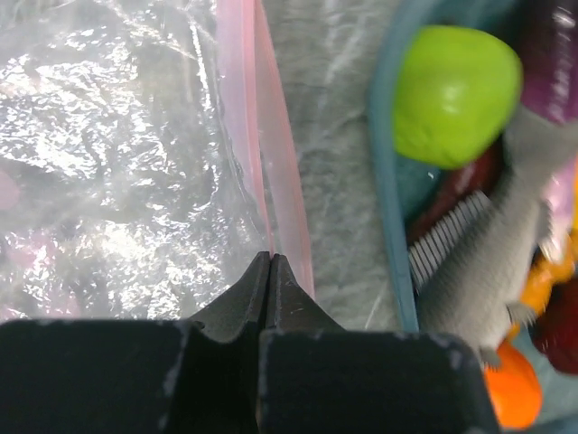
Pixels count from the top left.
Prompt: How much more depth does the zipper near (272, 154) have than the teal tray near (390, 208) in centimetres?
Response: 6.0cm

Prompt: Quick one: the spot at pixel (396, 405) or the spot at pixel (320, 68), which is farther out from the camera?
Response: the spot at pixel (320, 68)

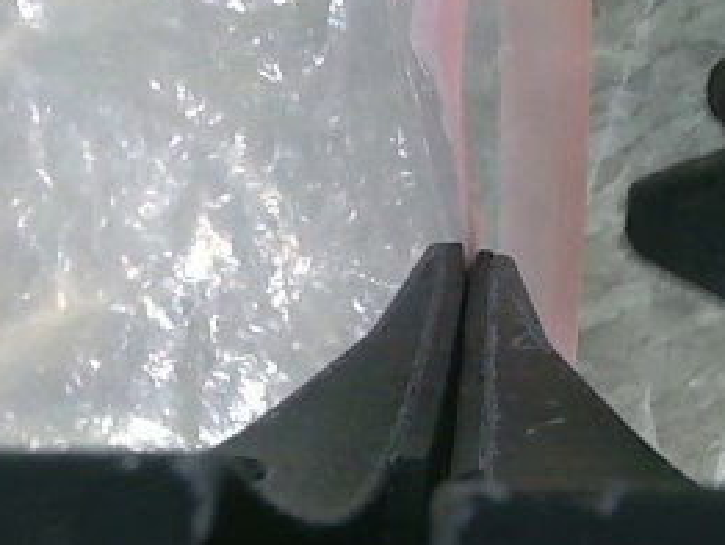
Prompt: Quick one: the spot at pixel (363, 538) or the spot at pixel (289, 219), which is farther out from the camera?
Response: the spot at pixel (289, 219)

